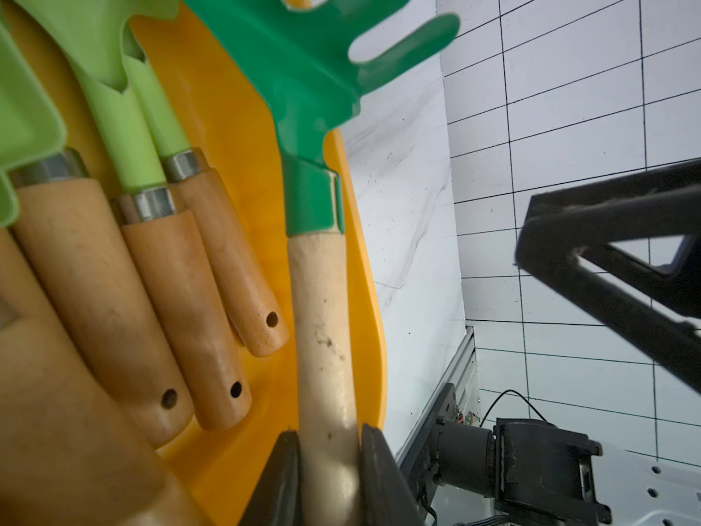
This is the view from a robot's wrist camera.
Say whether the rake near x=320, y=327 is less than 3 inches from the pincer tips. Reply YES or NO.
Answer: YES
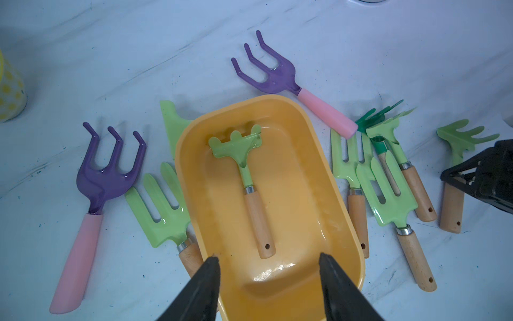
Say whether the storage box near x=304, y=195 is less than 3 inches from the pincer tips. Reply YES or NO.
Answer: NO
